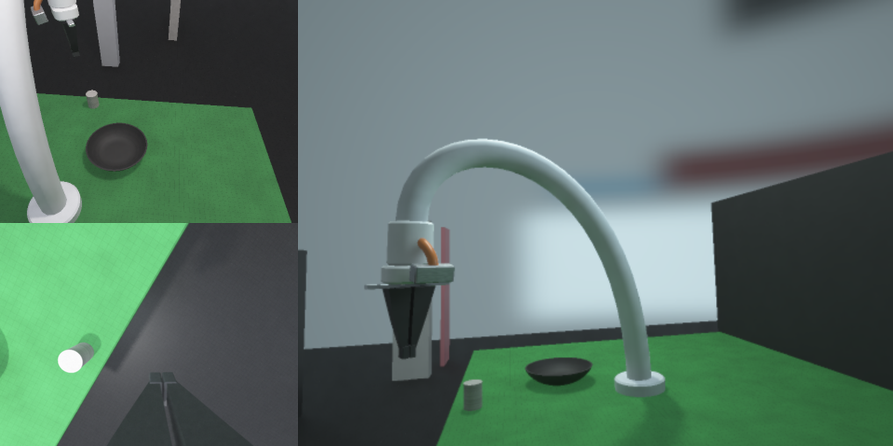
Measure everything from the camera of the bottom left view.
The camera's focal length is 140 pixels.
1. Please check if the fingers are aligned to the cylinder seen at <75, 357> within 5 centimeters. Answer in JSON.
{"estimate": false}
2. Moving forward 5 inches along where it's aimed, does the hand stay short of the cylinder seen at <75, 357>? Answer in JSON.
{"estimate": false}
